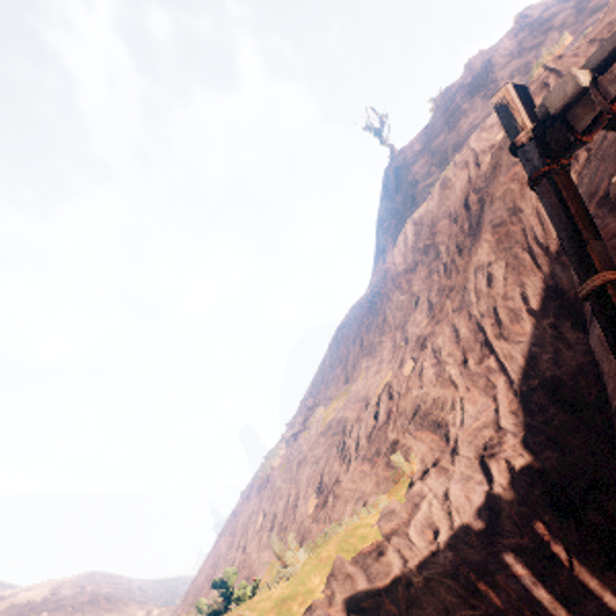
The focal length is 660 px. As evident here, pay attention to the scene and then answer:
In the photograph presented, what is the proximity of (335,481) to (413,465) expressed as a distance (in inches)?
82.9

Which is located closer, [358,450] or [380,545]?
[380,545]

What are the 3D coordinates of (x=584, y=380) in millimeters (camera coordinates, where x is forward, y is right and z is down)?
(7197, 3224, 847)

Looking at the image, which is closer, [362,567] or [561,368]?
[362,567]

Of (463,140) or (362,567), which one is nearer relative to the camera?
(362,567)

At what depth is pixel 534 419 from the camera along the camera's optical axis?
23.6ft

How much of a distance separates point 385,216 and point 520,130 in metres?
37.2

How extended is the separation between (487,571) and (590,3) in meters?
35.1

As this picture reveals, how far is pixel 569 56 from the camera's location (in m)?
9.53

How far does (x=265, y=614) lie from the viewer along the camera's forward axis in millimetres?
6026

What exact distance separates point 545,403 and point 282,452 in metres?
7.32

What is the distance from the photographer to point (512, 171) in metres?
9.30

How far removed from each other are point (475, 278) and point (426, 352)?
1.34 metres

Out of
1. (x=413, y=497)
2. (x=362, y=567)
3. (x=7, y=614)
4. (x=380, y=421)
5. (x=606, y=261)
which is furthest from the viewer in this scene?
(x=7, y=614)

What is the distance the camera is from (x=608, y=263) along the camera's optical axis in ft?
15.1

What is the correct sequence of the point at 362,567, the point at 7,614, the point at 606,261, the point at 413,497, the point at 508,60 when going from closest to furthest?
the point at 606,261 < the point at 362,567 < the point at 413,497 < the point at 508,60 < the point at 7,614

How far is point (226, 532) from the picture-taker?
13.7m

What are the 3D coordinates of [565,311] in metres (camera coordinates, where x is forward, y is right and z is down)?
(7.76, 3.20, 0.05)

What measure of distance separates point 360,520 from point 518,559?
5.82 feet

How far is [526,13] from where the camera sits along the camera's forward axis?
120ft

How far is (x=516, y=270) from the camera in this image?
8.49 metres

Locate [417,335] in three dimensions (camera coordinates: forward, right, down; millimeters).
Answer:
(10740, 1871, 489)

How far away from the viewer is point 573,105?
4520 millimetres
